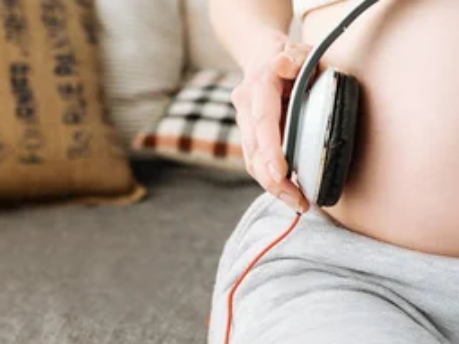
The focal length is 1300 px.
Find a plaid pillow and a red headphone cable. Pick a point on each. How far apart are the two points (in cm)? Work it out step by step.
Plaid pillow: pixel (198, 125), depth: about 157.8 cm
Red headphone cable: pixel (227, 341), depth: about 84.0 cm
Offset across the image: about 13.3 cm
Depth offset = 157.8 - 84.0 = 73.8 cm
Distance = sqrt(offset across the image^2 + depth offset^2) = sqrt(13.3^2 + 73.8^2) = 75.0 cm
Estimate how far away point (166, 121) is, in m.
1.600
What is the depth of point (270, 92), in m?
0.815
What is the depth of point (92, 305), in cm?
116.5
